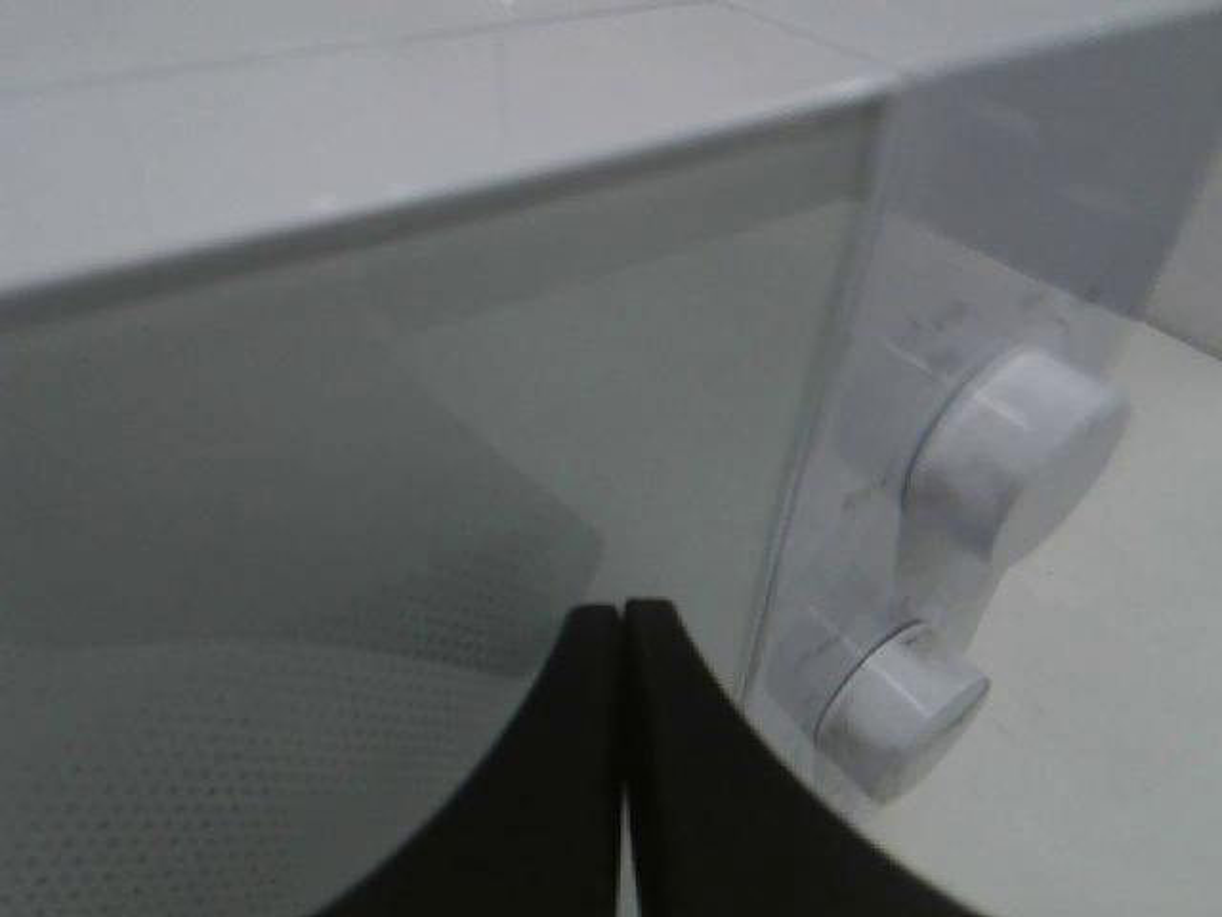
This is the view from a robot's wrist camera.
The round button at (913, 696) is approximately 0.035 m in width.
